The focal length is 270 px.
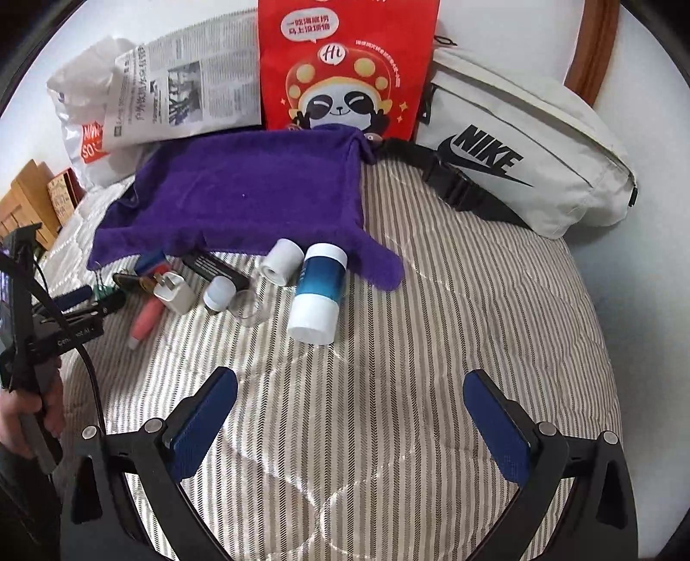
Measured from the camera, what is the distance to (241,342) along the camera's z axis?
201 millimetres

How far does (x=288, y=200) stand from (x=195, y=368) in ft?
0.665

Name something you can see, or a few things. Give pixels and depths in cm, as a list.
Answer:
- white Nike pouch (531, 160): 23.7 cm
- blue-and-white bottle (317, 294): 19.1 cm
- plug (175, 294): 19.0 cm
- pink tube (145, 322): 19.0 cm
- red panda bag (345, 65): 25.2 cm
- white roll (281, 261): 21.4 cm

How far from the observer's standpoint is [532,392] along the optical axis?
7.38 inches

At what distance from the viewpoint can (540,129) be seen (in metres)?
0.208

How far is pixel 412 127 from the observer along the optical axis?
0.331 m

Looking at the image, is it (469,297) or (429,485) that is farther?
(469,297)

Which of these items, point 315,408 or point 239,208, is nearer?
point 315,408

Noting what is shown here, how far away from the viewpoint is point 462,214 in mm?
304

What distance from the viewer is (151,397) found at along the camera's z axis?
0.542 ft

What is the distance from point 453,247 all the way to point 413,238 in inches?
1.78

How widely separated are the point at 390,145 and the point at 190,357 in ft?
1.190

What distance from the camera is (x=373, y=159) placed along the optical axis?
33.6cm

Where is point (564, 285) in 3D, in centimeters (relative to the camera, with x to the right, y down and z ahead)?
(27.4, -1.1, 25.8)

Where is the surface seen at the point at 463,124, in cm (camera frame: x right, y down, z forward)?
(14.8, -22.1, 27.4)

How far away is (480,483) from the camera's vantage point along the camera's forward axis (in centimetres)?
14.8

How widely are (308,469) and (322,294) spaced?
12.7 cm
